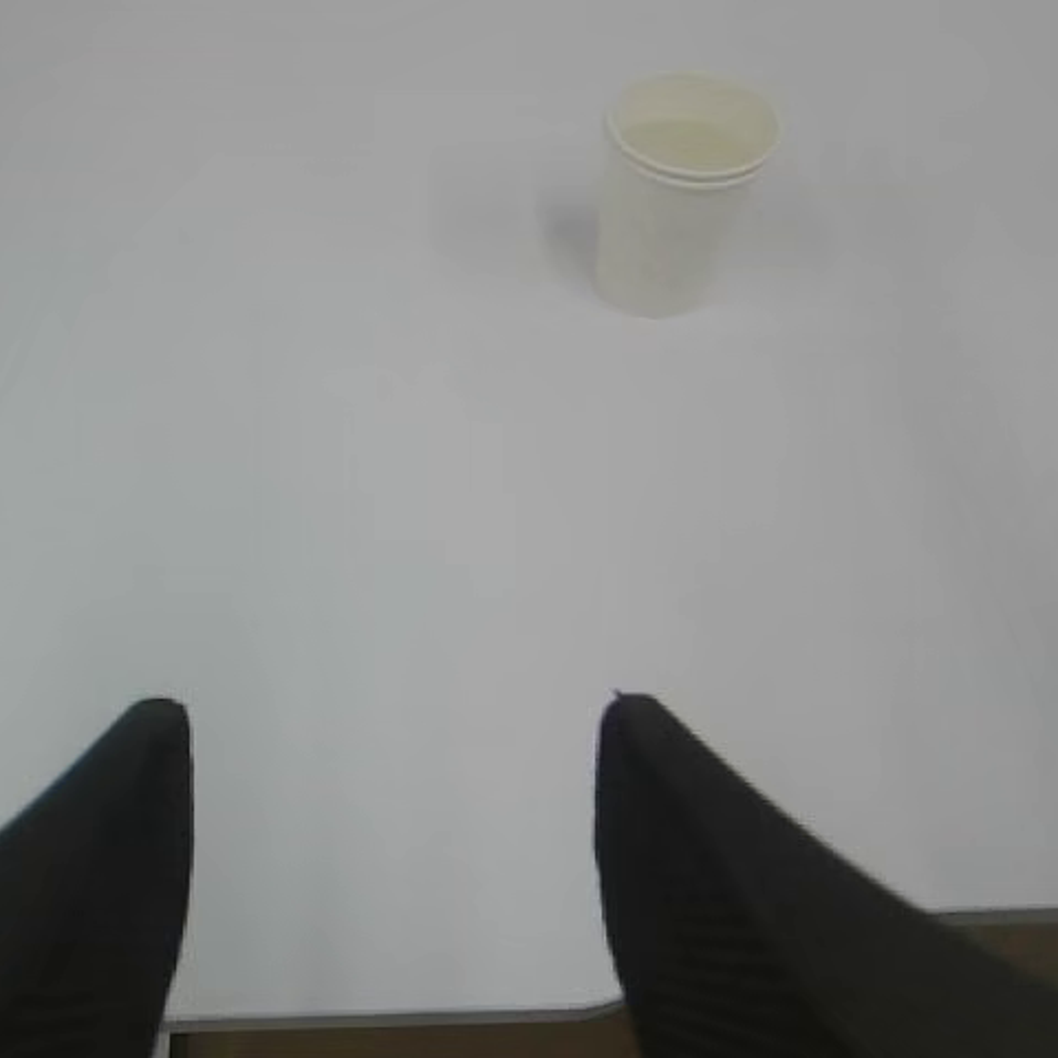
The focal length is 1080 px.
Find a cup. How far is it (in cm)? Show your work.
Pixel: (691, 133)
Edge pixels: (608, 163), (732, 220)
Span in the image = sqrt((732 - 608)**2 + (220 - 163)**2) = 136 px
True span ~ 5.7 cm
Depth = focal length * true span / span in the image = 1080 * 5.7 / 136 = 45.3 cm
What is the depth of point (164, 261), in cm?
52.3
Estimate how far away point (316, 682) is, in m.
0.382
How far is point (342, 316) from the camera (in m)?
0.500
